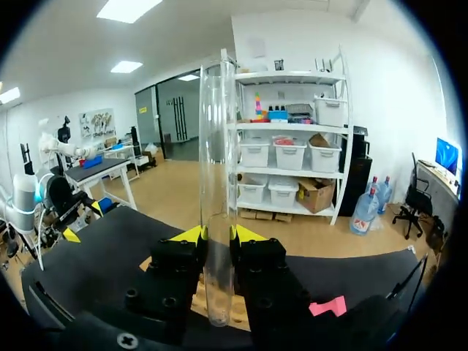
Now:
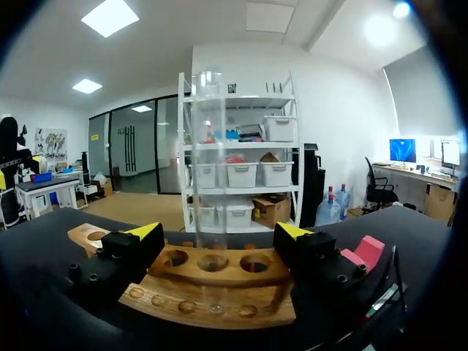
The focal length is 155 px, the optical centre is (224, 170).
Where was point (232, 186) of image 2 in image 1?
[279, 166]
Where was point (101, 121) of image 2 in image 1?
[147, 94]
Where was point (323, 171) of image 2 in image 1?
[370, 160]
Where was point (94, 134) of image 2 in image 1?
[142, 107]
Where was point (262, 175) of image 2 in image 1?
[309, 158]
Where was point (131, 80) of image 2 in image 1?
[172, 54]
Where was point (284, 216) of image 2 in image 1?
[326, 202]
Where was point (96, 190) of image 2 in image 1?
[147, 160]
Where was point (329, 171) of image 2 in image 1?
[376, 161]
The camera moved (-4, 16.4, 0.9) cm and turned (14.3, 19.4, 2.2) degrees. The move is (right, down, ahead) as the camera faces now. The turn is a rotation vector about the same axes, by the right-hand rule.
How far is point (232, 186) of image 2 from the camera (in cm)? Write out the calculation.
Same point in image 1: (279, 166)
Lens distortion: small
With the camera's turn undone = (279, 166) rotated by (-14.3, -19.4, -2.2) degrees = (225, 204)
Parallax in y = 204 - 186 = 18 px
Pixels from centre = 204 - 170 = 34 px
Depth = (focal length · move down - pixels from centre · move ahead) / parallax = (155 · 16.4 - 34 · 0.9) / 18 = (2542 - 30.6) / 18 = 2511.4 / 18 = 139.5 cm
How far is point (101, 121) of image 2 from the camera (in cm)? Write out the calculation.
Same point in image 1: (147, 94)
Lens distortion: too large to triangulate
Depth by eye ≈ 327.2 cm
